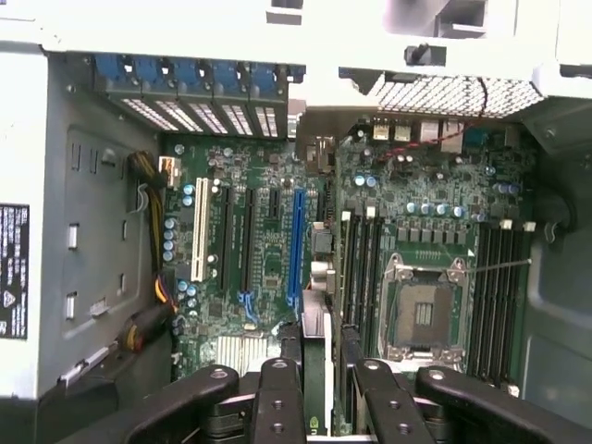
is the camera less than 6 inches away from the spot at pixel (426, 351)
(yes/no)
No.

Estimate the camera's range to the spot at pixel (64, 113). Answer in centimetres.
18.3 centimetres.

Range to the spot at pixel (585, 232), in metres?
0.269 metres.

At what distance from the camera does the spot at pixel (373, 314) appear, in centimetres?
31.7 centimetres.

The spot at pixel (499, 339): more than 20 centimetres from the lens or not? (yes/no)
Yes.

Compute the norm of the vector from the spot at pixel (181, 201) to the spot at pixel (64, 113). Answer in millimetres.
136 millimetres.

